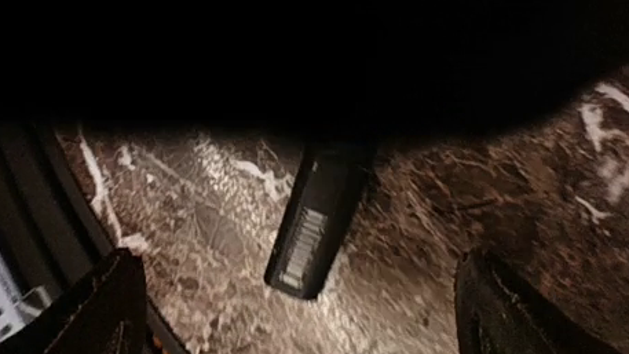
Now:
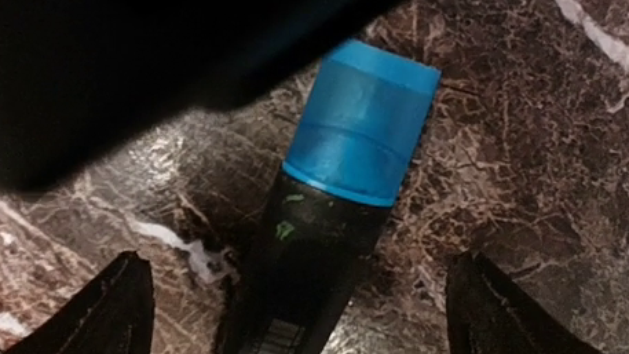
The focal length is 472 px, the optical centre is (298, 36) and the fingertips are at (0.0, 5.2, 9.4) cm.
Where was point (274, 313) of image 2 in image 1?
[308, 207]
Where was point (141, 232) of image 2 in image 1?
[237, 167]
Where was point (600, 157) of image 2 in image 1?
[536, 121]
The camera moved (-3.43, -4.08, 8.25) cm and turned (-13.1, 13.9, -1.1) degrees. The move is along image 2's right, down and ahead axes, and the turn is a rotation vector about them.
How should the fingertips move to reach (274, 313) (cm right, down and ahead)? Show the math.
Same point in image 1: (308, 207)
Lens distortion: too large to triangulate
Depth ≈ 9.9 cm
Right of the camera ≈ -0.6 cm
Down from the camera ≈ 6.6 cm
From the fingertips = (right, down, depth) − fingertips = (-0.6, 6.6, 9.9) − (0.0, 5.2, 9.4) = (-0.6, 1.4, 0.5) cm
Is that point where the fingertips would close? maybe
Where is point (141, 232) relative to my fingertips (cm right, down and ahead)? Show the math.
Same point in image 1: (237, 167)
Lens distortion: too large to triangulate
Depth ≈ 11.1 cm
Right of the camera ≈ -4.1 cm
Down from the camera ≈ 5.1 cm
From the fingertips = (right, down, depth) − fingertips = (-4.1, 5.1, 11.1) − (0.0, 5.2, 9.4) = (-4.1, -0.1, 1.7) cm
Is that point where the fingertips would close? no
